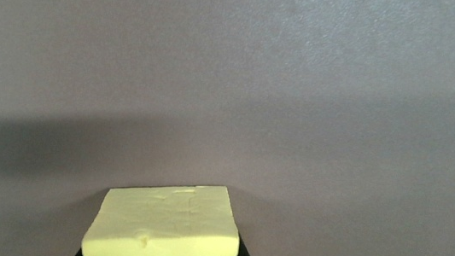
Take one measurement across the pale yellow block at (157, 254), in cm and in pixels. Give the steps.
Physical size ≈ 5.6 cm
Endpoints: (83, 254), (236, 254)
Apparent size = 236 - 83 = 153 px
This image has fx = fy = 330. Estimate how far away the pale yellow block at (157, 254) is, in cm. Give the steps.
Distance = focal length · physical size / apparent size = 330 · 5.6 / 153 = 12.1 cm
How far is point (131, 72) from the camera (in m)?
0.172
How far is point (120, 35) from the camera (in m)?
0.170
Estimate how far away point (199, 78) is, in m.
0.172
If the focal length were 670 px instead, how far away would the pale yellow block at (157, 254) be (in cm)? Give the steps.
Distance = focal length · physical size / apparent size = 670 · 5.6 / 153 = 24.5 cm
